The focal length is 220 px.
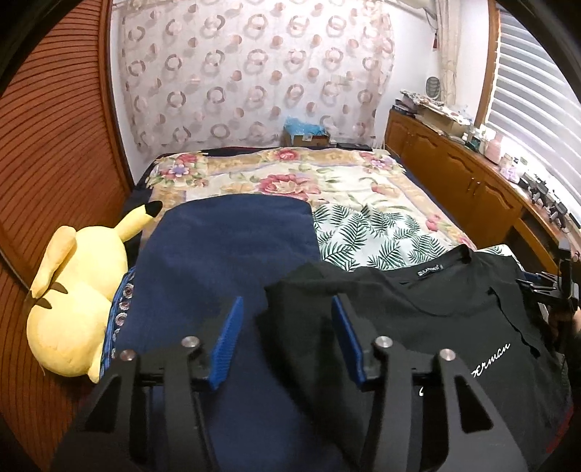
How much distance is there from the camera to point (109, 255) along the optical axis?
386mm

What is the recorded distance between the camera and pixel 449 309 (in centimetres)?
23.1

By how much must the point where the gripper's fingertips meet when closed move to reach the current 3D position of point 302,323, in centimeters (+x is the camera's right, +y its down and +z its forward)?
(0.8, 1.0, -1.4)

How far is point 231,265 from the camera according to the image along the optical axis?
0.159m

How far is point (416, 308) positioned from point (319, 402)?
19.2cm

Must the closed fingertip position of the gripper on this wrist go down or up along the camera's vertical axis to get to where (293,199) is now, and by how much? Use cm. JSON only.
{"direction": "up", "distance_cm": 7.3}

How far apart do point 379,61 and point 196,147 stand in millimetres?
1747

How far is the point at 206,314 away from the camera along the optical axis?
5.33 inches

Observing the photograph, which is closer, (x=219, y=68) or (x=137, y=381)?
(x=137, y=381)

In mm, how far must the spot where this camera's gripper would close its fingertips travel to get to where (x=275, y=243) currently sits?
54

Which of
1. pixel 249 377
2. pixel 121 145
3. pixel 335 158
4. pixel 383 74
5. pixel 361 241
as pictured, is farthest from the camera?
pixel 383 74

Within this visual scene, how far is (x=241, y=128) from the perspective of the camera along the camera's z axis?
162.8 cm

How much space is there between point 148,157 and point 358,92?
1881 mm

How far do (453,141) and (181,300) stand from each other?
181.6 cm

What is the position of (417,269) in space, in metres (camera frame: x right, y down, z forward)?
(0.184, 0.041, 0.279)

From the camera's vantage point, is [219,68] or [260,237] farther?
[219,68]

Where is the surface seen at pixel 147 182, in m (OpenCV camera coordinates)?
(-0.659, -0.274, 0.865)

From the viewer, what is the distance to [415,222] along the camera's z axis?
0.799m

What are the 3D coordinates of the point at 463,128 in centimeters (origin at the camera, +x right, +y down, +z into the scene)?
(133.6, -86.0, 113.6)

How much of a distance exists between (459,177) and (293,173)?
1.173 metres

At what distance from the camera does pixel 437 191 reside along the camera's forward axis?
4.643ft

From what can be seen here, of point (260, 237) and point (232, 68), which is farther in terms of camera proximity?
point (232, 68)

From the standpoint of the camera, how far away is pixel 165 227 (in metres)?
0.178

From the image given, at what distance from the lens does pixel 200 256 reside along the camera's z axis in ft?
0.532

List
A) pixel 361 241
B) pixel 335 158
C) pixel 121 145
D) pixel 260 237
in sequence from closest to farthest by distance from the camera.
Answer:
pixel 260 237 < pixel 361 241 < pixel 121 145 < pixel 335 158

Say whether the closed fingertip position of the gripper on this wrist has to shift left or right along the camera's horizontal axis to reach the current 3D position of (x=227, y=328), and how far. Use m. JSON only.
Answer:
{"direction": "left", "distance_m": 0.025}

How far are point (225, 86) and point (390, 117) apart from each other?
1.527 meters
